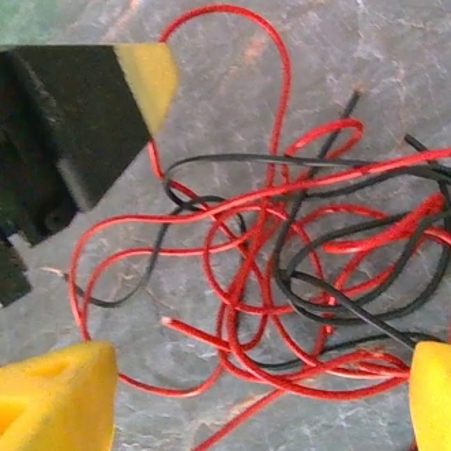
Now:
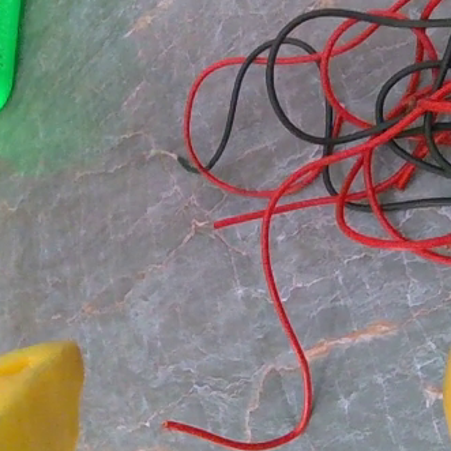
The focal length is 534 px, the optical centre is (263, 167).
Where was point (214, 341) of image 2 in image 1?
[143, 398]
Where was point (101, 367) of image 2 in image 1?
hidden
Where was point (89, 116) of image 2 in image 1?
hidden
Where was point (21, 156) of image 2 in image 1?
out of view
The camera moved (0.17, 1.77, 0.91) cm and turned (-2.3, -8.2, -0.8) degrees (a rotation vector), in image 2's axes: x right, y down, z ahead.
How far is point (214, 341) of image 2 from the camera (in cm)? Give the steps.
Match in image 1: (143, 398)
Lens distortion: small
With the camera's turn undone = (143, 398) rotated by (2.3, 8.2, 0.8) degrees = (220, 367)
Disparity in y = 367 - 341 = 26 px
Pixels from centre = 367 - 167 = 200 px
Depth = (focal length * move down - pixels from centre * move ahead) / disparity = (534 * 1.77 - 200 * 0.91) / 26 = (945.18 - 182) / 26 = 763.18 / 26 = 29.4 cm
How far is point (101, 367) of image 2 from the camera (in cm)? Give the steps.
Match in image 1: hidden, so can't triangulate
Estimated depth: about 35.4 cm
